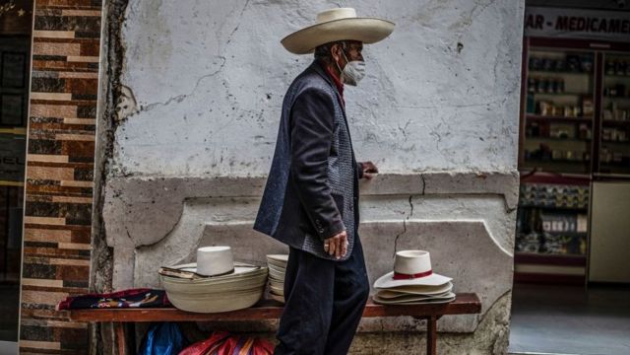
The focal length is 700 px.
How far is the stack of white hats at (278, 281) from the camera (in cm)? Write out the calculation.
Endpoints: (277, 254), (277, 301)
Real span ~ 25.9 cm
Span in pixels = 301 - 254 = 47 px
Distance from the camera = focal length * real span / span in pixels = 700 * 25.9 / 47 = 385.7 cm
